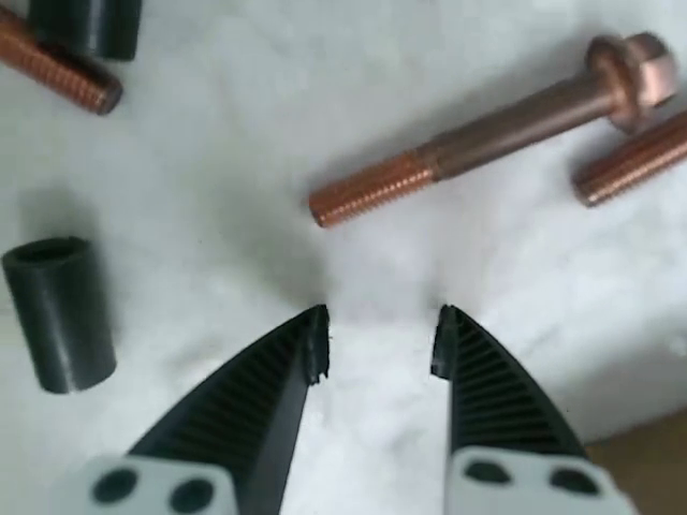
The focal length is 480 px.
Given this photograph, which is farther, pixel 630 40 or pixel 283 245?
pixel 283 245

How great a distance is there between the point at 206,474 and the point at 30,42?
0.090 meters

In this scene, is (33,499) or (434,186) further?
(33,499)

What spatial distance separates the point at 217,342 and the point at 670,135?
122 mm

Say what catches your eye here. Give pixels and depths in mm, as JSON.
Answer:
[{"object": "copper bolt", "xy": [505, 128], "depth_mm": 104}, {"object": "loose sleeve", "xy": [59, 311], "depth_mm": 118}]

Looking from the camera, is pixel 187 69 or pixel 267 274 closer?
pixel 187 69

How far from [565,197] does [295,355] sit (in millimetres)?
76

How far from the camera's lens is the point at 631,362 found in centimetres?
13.9

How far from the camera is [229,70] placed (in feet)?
0.340

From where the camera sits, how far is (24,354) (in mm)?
134

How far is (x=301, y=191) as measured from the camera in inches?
4.57

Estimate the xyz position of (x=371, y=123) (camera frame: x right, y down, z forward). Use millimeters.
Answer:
(4, -30, 109)

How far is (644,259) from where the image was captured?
0.417 feet

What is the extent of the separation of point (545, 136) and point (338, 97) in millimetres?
46

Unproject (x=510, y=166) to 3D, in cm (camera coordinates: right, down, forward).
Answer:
(3.8, -2.2, 11.6)

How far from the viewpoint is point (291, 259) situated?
0.125m

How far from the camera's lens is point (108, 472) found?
0.075 meters

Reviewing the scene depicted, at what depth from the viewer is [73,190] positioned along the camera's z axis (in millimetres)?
115
